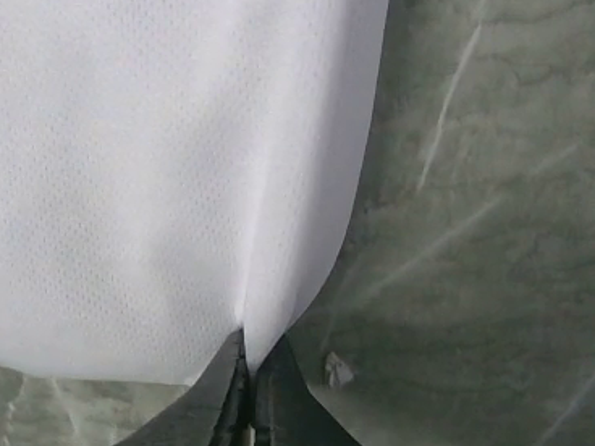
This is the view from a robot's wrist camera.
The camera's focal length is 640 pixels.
Next, the distance between the surface at column 52, row 130 and the white fabric near column 76, row 130. Use a full sentence.
Answer:
The estimated distance from the white fabric near column 76, row 130 to the surface at column 52, row 130 is 0.6 cm.
Estimate the distance from the camera to the surface at column 159, row 327. Use a full sentence.
Answer:
The distance between the lens and the surface at column 159, row 327 is 15.4 cm.
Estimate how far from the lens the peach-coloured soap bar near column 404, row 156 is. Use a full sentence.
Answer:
I can't see the peach-coloured soap bar here.
